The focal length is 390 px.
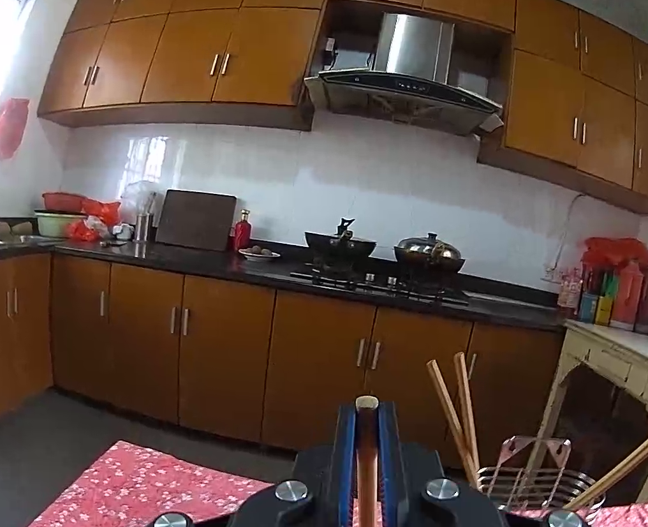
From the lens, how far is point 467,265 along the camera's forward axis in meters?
1.890

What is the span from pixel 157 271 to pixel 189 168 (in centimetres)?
77.3

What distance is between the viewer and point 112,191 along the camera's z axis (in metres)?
2.050

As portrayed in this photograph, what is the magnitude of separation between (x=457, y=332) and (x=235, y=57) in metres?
1.504

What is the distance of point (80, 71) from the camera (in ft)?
5.453

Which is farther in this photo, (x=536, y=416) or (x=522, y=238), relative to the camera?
(x=522, y=238)

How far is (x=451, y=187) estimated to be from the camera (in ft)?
6.174

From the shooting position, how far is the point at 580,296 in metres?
1.719

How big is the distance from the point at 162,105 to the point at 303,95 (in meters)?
0.677

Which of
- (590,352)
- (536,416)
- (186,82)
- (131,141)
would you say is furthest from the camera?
(131,141)

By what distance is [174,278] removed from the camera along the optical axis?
4.751 ft

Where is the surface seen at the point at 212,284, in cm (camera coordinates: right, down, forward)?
(-42.0, 7.0, 143.6)

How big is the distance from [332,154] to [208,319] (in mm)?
1010

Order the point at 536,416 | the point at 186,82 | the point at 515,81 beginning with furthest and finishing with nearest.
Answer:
the point at 186,82 → the point at 515,81 → the point at 536,416

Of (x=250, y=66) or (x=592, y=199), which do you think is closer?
(x=250, y=66)

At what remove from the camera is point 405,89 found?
146.9cm

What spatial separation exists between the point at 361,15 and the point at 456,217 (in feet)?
3.752

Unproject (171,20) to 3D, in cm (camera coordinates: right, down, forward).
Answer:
(-79.2, -123.6, 160.3)

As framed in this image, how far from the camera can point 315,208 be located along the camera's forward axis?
1.945 m

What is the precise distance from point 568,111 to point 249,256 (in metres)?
1.634

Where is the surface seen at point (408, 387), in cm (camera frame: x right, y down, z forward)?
(31.4, 46.2, 139.9)

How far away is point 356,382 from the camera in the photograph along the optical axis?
1.414 m

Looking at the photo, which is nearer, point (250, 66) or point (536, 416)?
point (536, 416)
